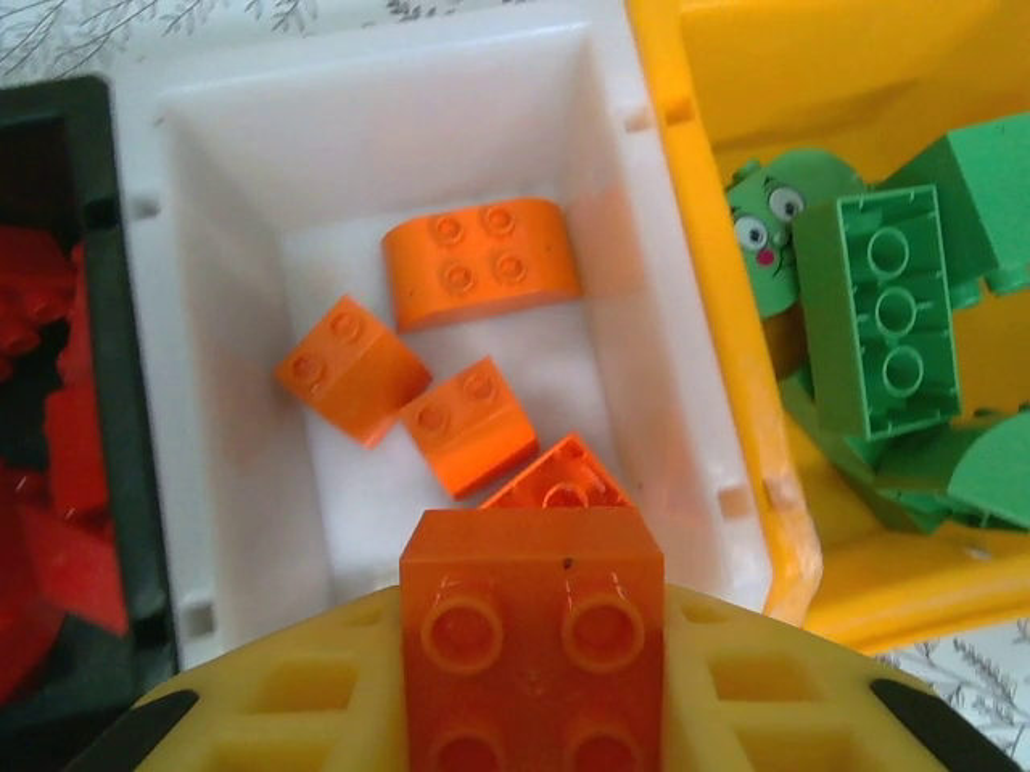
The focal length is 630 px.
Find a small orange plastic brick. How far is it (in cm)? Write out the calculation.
Pixel: (494, 258)
Edge pixels: (389, 279), (568, 244)
Size in pixels = √((568 − 389)² + (279 − 244)²) = 182 px
Physical size ≈ 5.9 cm
Distance = focal length × physical size / size in pixels = 630 × 5.9 / 182 = 20.4 cm
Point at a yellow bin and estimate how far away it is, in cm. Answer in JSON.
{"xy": [757, 79], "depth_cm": 17.8}
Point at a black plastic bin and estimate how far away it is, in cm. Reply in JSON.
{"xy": [37, 184], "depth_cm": 15.9}
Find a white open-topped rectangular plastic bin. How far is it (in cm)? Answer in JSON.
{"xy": [274, 160], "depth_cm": 17.1}
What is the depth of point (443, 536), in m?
0.082
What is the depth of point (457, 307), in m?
0.193
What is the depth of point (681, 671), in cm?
6.7
